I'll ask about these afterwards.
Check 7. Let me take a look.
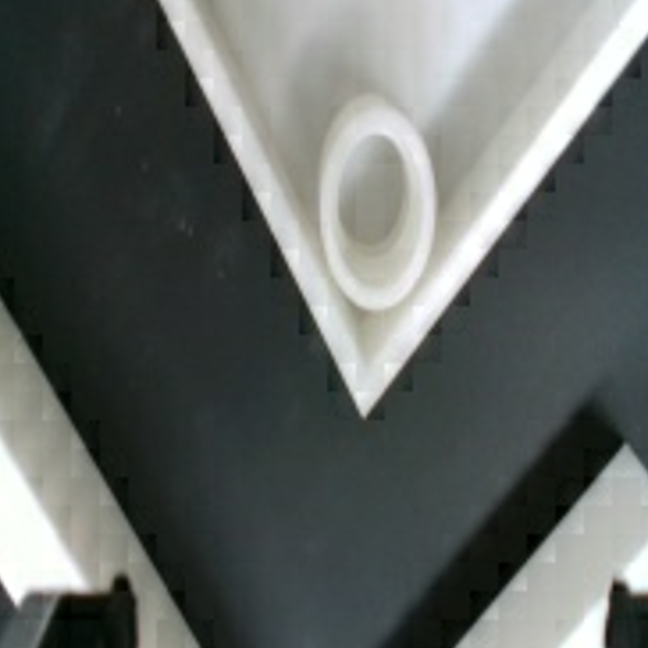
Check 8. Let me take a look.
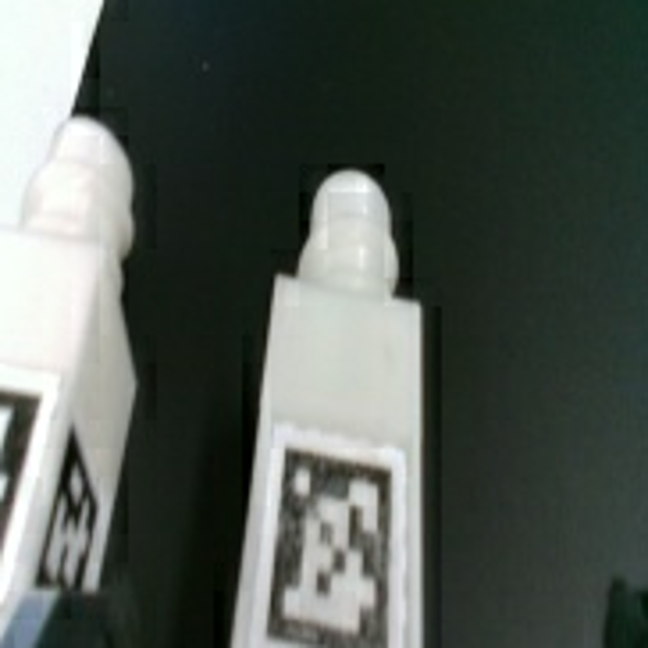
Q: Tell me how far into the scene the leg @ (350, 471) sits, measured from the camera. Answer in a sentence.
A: Seen from the camera, the leg @ (350, 471) lies at a depth of 3.9 in.
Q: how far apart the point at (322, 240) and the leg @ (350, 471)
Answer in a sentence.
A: The distance from the point at (322, 240) to the leg @ (350, 471) is 1.4 in.
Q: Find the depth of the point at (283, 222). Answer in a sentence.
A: The depth at the point at (283, 222) is 6.3 in.
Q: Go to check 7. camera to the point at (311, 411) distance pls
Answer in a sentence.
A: Measured from the camera, the point at (311, 411) is 7.7 in away.
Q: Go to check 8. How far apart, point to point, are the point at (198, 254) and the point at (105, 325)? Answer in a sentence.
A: The straight-line distance between the point at (198, 254) and the point at (105, 325) is 1.6 in.
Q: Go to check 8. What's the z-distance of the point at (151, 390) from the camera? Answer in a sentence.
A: The z-distance from the camera to the point at (151, 390) is 5.5 in.
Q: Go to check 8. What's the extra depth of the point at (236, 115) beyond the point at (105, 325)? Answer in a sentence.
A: From the camera, the point at (236, 115) is more distant than the point at (105, 325) by 2.3 in.
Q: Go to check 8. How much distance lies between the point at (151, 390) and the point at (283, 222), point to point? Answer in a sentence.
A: Going straight from the point at (151, 390) to the point at (283, 222) covers 1.8 in.
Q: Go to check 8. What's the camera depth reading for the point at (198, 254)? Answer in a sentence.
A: The depth at the point at (198, 254) is 6.1 in.
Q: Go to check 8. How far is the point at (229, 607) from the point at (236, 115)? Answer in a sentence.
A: The point at (229, 607) and the point at (236, 115) are 3.5 in apart.
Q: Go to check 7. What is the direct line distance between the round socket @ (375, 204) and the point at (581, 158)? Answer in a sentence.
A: A straight line from the round socket @ (375, 204) to the point at (581, 158) would be 2.7 in long.
